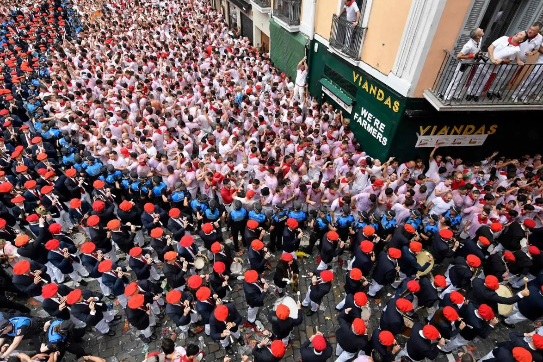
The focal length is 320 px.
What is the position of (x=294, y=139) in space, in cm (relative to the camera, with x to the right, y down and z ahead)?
(73, -127, 951)

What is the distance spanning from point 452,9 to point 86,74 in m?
12.9

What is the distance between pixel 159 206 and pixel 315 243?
422 cm

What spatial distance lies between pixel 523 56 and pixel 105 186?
34.4ft

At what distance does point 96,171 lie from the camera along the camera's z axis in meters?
8.27

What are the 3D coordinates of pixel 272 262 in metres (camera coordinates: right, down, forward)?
(0.03, 2.03, 7.97)

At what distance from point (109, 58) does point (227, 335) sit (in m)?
14.3

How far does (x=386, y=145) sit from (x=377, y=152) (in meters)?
0.59

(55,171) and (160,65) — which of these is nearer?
(55,171)

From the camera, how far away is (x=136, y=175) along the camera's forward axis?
8496 mm

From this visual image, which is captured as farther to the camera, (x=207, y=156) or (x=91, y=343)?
(x=207, y=156)

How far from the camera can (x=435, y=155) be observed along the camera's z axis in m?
9.49

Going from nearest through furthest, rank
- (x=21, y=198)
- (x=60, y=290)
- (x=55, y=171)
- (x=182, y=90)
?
(x=60, y=290) → (x=21, y=198) → (x=55, y=171) → (x=182, y=90)

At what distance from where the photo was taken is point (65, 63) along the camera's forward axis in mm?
14233

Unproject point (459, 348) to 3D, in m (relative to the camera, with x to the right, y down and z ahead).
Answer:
(3.83, 3.38, 6.40)

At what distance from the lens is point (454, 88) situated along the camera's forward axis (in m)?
7.42

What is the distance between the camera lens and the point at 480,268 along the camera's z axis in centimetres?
702

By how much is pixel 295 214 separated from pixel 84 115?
8.34 meters

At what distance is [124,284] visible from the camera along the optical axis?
21.0 feet

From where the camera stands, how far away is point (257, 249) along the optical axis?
6.18 m

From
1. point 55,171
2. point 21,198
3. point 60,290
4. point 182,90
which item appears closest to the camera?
point 60,290

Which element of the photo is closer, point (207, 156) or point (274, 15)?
point (207, 156)

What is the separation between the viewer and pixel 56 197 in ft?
25.1
